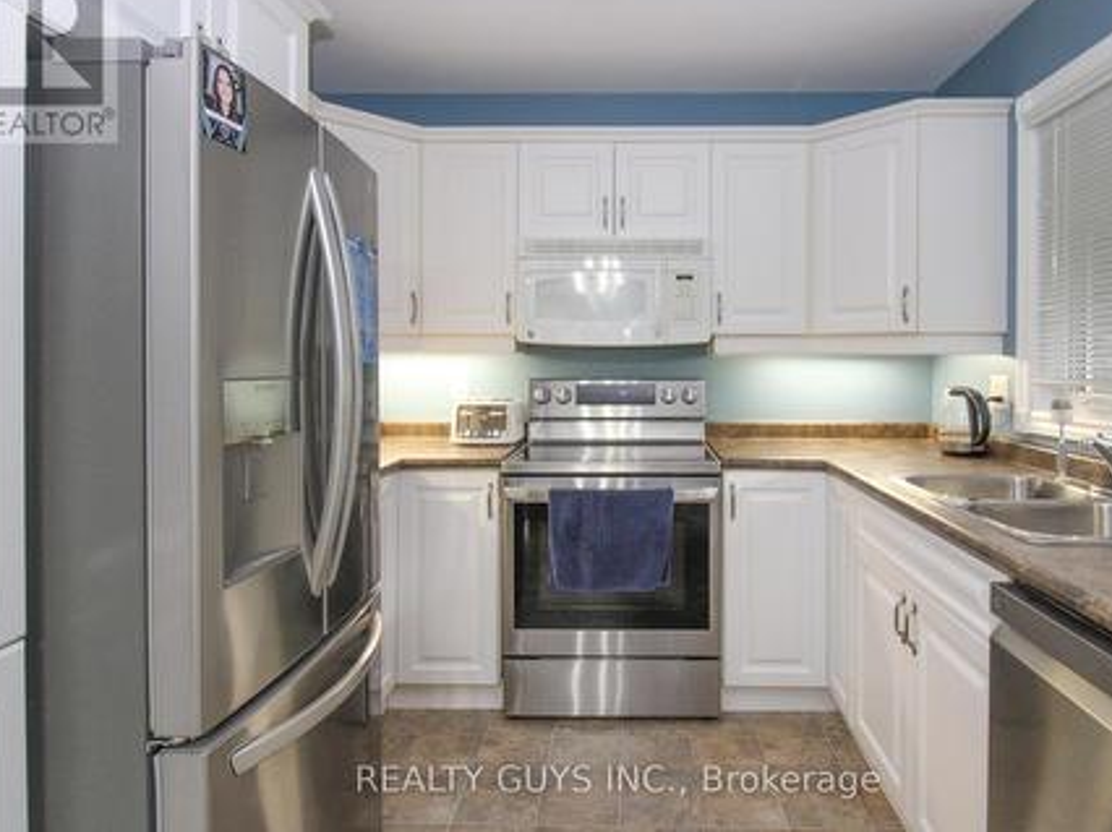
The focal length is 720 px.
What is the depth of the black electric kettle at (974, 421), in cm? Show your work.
Edge pixels: (966, 385), (966, 456)
Physical size ~ 25.9 cm
Apparent size = 456 - 385 = 71 px
Depth = focal length * physical size / apparent size = 720 * 25.9 / 71 = 262.6 cm
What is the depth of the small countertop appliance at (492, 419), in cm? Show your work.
Edge pixels: (451, 423), (524, 423)
Physical size ~ 29.9 cm
Apparent size = 524 - 451 = 73 px
Depth = focal length * physical size / apparent size = 720 * 29.9 / 73 = 294.9 cm
